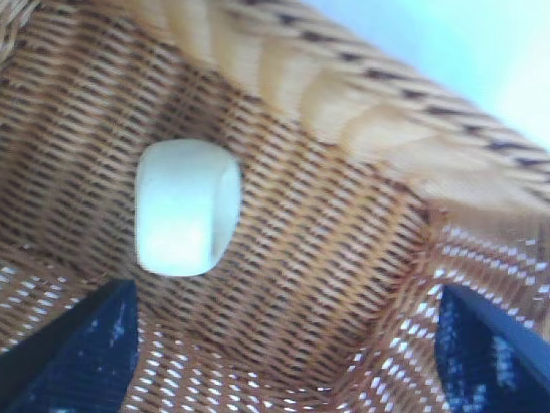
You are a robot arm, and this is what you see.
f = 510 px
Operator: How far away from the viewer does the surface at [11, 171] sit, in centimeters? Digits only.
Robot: 24.9
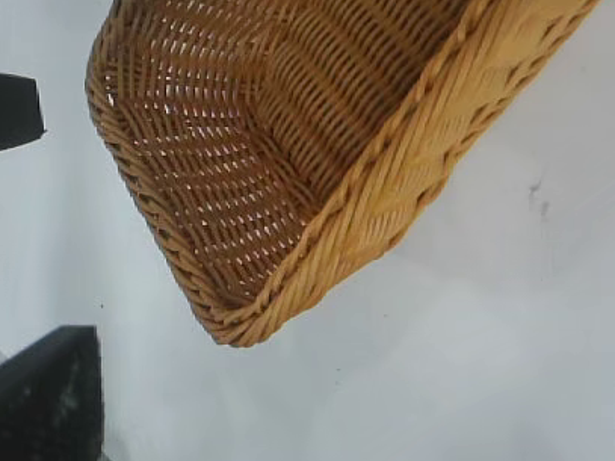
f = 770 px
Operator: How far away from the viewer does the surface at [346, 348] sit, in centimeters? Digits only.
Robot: 37.2
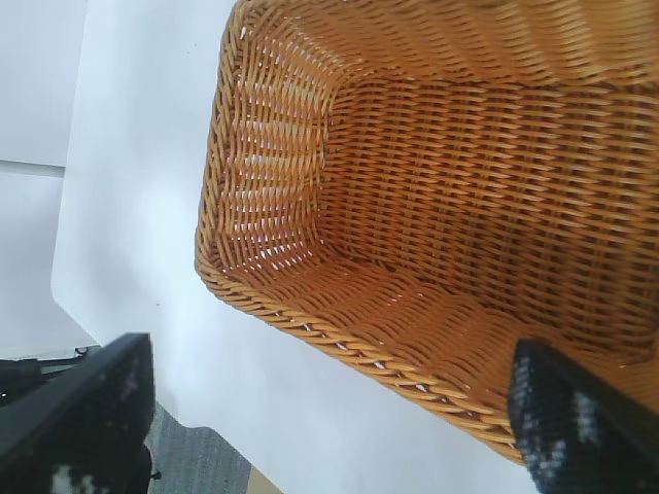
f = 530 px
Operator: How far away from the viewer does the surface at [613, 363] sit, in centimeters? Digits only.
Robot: 24.3
